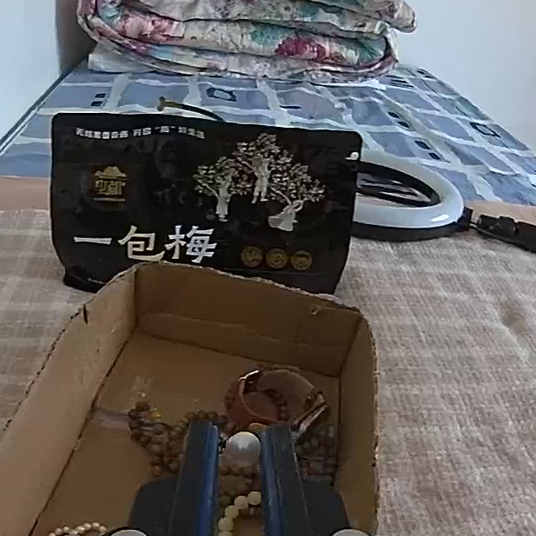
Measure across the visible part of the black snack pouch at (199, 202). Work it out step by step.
Real span ≈ 23.4 cm
Opposite edges: (50, 200), (353, 205)
Apparent span = sqrt((353 - 50)^2 + (205 - 200)^2) = 303 px
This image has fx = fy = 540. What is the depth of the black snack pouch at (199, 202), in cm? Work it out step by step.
Depth = focal length * real span / apparent span = 540 * 23.4 / 303 = 41.7 cm
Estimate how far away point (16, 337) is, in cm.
37.5
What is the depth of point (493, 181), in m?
0.77
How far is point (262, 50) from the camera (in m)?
1.08
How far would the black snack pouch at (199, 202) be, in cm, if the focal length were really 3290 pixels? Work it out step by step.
Depth = focal length * real span / apparent span = 3290 * 23.4 / 303 = 254.1 cm
